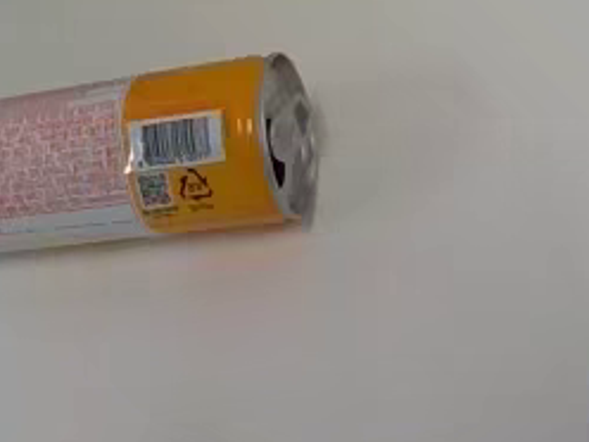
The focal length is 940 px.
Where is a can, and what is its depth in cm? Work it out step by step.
Location: (112, 158)
Endpoints: (99, 85), (117, 243)
Size in the image = sqrt((117 - 99)^2 + (243 - 85)^2) = 159 px
Physical size: about 5.1 cm
Distance from the camera = focal length * physical size / size in the image = 940 * 5.1 / 159 = 30.2 cm
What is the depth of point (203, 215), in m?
0.283
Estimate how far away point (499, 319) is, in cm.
25.6
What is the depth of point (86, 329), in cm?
30.1
